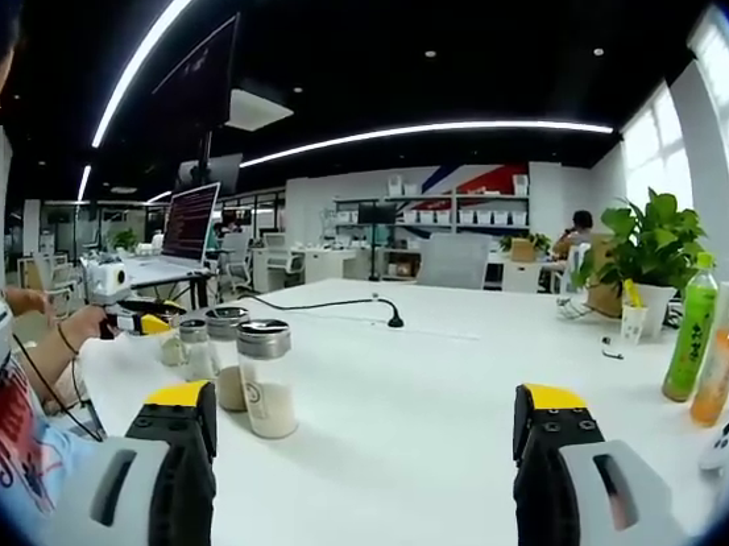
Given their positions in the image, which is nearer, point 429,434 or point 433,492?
point 433,492

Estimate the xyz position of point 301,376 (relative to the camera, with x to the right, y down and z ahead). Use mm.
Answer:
(-96, 158, 395)

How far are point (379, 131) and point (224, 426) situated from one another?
153.47 inches

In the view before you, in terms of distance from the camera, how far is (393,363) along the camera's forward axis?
452mm

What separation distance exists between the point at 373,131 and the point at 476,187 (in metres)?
2.319

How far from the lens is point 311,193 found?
5596mm

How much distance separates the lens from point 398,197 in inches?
206.51

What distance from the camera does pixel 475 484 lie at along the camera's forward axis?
0.177 meters

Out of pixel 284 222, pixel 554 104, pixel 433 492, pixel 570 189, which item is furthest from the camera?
pixel 284 222

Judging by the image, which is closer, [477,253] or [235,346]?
[235,346]

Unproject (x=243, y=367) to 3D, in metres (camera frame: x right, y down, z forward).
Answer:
(-0.115, 0.090, 0.237)

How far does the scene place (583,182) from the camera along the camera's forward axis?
375.2 centimetres

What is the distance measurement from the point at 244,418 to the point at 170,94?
3.261 feet

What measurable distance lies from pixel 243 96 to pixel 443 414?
3250mm

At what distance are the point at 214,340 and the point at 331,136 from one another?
4.420 metres

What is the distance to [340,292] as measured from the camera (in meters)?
1.076

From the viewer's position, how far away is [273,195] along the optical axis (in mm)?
5480

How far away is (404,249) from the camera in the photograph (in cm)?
525.9

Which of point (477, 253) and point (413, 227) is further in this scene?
point (413, 227)

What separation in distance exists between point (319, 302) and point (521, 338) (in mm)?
610

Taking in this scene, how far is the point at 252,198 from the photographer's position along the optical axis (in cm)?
546.3

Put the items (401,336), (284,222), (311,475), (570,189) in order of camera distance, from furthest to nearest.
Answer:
(284,222), (570,189), (401,336), (311,475)

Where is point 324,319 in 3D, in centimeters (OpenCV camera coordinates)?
(-10.1, 12.0, 70.3)
